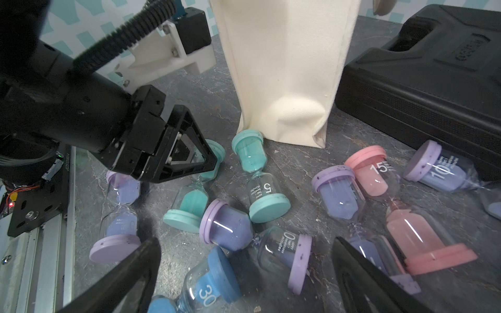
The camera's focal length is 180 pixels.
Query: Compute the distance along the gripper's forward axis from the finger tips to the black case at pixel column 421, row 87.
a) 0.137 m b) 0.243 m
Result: a) 0.137 m
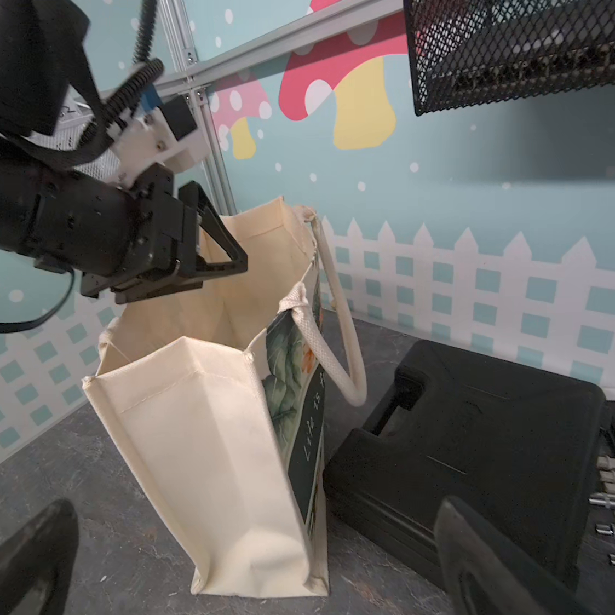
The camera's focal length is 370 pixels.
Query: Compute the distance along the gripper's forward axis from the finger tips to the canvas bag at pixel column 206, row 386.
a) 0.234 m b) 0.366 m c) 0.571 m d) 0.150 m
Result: d) 0.150 m
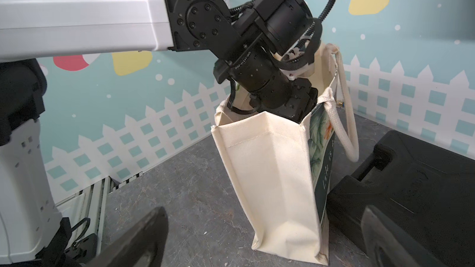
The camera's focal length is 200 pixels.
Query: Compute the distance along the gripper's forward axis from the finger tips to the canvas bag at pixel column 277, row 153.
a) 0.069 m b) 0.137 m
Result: b) 0.137 m
